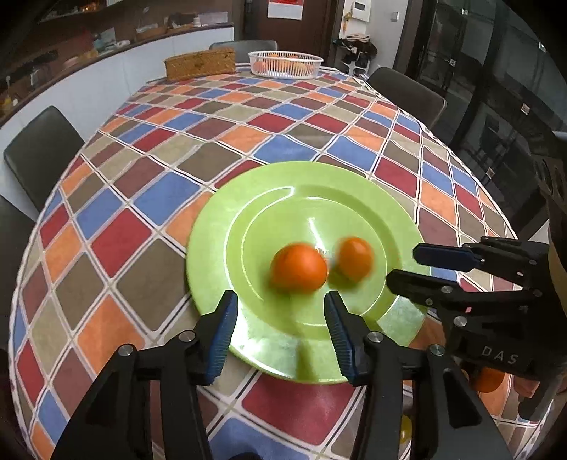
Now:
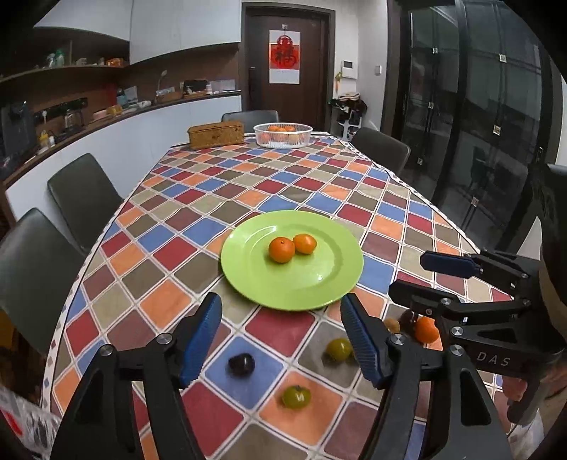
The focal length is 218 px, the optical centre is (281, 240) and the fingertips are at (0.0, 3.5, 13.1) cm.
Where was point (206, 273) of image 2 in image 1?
[164, 287]
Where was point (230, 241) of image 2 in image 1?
[205, 218]
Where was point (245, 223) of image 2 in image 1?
[233, 183]
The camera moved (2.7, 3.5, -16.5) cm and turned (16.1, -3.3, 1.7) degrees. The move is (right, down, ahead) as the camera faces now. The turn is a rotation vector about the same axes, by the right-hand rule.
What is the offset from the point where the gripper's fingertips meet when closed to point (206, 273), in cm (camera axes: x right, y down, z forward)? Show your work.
Same point in image 1: (164, 287)
Lens distortion: noticeable, but triangulation still works here
With the camera's turn undone = (164, 287) rotated by (-16.1, 3.3, -1.7) degrees = (171, 358)
Shift in y = 358 - 273 = 85 px
Pixels from centre = 358 - 240 = 118 px
Depth = (focal length * move down - pixels from centre * move ahead) / shift = (218 * 3.5 - 118 * (-16.5)) / 85 = (763 - (-1947)) / 85 = 2710 / 85 = 31.9 cm
Right of the camera ~ -11.5 cm
Down from the camera ~ 5.1 cm
Offset = (right, down, depth) - fingertips = (-11.5, 5.1, 31.9) - (0.0, 3.5, 13.1) = (-11.5, 1.6, 18.8) cm
Is that point where the fingertips would close? no
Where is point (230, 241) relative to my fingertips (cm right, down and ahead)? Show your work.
Same point in image 1: (205, 218)
Lens distortion: small
With the camera's turn undone = (205, 218) rotated by (-16.1, 3.3, -1.7) degrees = (218, 282)
Shift in y = 282 - 241 = 41 px
Pixels from centre = 282 - 240 = 42 px
Depth = (focal length * move down - pixels from centre * move ahead) / shift = (218 * 3.5 - 42 * (-16.5)) / 41 = (763 - (-693)) / 41 = 1456 / 41 = 35.5 cm
Right of the camera ~ -8.5 cm
Down from the camera ~ 0.2 cm
Offset = (right, down, depth) - fingertips = (-8.5, 0.2, 35.5) - (0.0, 3.5, 13.1) = (-8.5, -3.3, 22.4) cm
Is that point where the fingertips would close? no
